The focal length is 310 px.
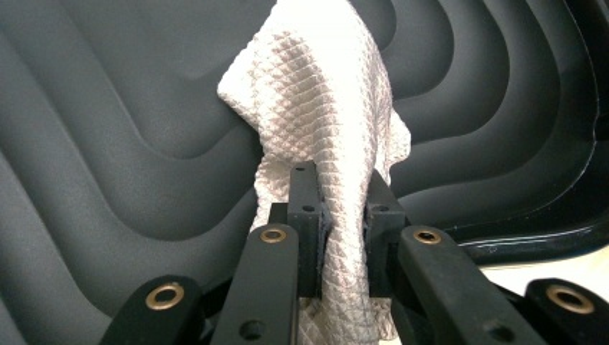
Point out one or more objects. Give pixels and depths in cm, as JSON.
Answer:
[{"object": "white quilted cloth", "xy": [328, 135], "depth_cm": 9.1}]

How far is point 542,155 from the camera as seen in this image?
144 mm

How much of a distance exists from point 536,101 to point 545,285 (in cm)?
12.2

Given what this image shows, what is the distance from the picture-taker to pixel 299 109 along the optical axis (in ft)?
0.333

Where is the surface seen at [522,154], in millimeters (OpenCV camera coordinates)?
(103, -8, 145)

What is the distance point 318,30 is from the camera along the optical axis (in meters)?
0.093

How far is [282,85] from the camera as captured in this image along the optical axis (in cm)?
10.2

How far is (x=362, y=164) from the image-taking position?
88 millimetres

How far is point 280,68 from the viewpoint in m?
0.100

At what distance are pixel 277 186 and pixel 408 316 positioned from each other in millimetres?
68

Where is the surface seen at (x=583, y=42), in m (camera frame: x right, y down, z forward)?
(0.129, -0.060, 0.142)

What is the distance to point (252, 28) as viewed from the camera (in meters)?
0.136

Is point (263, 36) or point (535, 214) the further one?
point (535, 214)

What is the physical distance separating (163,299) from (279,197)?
0.067 m

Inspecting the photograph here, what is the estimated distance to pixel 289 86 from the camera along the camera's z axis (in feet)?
0.331

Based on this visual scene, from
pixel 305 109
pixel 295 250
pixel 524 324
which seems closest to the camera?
pixel 524 324

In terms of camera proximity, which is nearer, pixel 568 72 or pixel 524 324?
pixel 524 324

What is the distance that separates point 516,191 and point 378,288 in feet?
0.317
